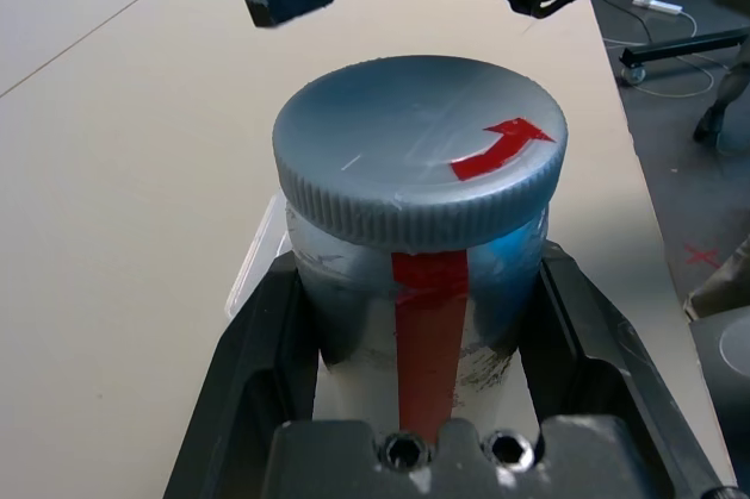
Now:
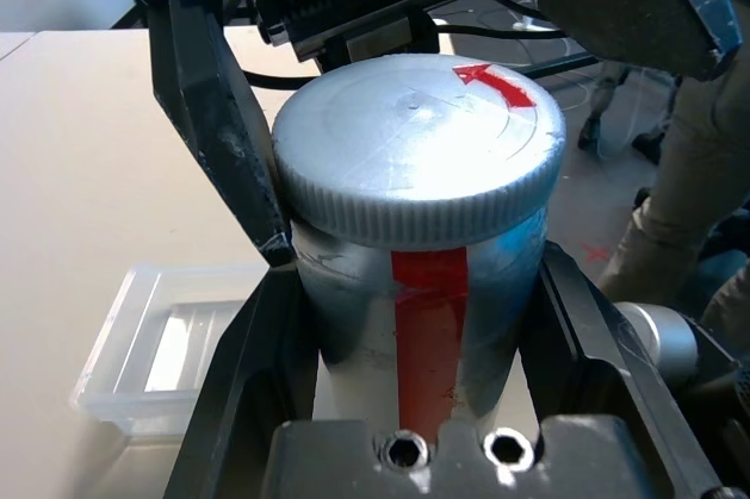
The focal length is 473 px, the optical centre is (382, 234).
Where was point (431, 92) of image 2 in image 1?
moved
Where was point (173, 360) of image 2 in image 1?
hidden
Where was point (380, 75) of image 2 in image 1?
moved
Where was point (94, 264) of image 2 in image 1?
[220, 189]
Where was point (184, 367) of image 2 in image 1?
hidden
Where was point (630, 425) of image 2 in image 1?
on the gripper
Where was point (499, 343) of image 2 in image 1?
on the gripper
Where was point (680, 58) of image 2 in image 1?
out of view
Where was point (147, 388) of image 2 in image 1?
hidden
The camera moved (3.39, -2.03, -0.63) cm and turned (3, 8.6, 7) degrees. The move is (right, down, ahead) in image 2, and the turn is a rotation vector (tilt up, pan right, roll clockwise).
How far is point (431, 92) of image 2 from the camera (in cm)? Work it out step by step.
In image 1: it moved, so can't triangulate
Estimated depth ≈ 9.2 cm
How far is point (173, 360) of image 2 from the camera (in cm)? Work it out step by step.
In image 1: hidden, so can't triangulate
Estimated depth ≈ 28.3 cm
